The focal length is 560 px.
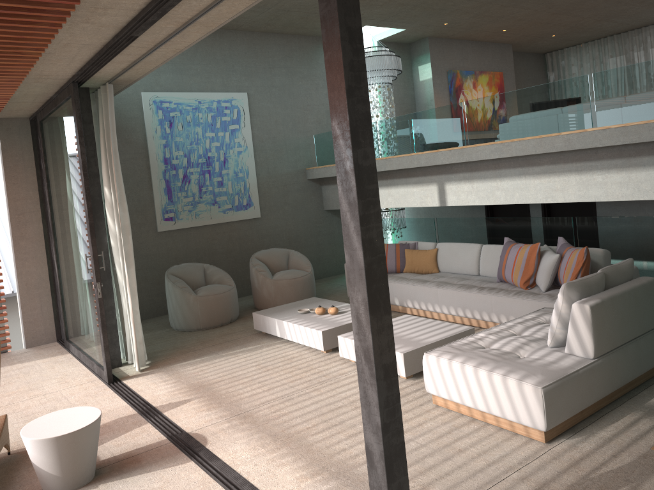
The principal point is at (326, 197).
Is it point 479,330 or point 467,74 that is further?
point 467,74

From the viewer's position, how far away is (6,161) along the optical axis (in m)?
7.18

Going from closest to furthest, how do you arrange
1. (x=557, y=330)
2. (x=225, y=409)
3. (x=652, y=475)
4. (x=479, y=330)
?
(x=652, y=475), (x=557, y=330), (x=225, y=409), (x=479, y=330)

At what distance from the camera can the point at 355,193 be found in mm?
2296

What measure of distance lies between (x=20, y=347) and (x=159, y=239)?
3.94 m

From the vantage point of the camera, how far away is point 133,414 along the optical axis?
4.65 meters

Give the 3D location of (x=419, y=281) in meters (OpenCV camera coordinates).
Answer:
(1.11, 1.00, 6.76)

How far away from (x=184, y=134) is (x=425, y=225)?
3950 millimetres

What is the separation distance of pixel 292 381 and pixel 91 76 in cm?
332

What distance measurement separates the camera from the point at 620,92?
5600 mm

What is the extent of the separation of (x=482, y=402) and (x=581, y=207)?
5.21 metres

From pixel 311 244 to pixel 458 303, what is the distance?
4.14 meters

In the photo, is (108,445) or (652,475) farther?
(108,445)

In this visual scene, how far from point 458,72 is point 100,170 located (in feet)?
25.4

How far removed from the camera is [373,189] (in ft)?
7.68

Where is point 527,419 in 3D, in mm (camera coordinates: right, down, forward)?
(1224, 1353, 3439)

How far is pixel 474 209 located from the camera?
944cm

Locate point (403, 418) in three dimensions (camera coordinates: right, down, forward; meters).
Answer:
(0.54, 1.56, 3.99)

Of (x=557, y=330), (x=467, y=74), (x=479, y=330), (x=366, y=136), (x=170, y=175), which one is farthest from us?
(x=467, y=74)

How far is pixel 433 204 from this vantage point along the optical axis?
7.91 m

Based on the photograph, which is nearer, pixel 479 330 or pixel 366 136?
pixel 366 136

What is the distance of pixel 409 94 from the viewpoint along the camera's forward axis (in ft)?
37.4

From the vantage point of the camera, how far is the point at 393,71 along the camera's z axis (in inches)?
399
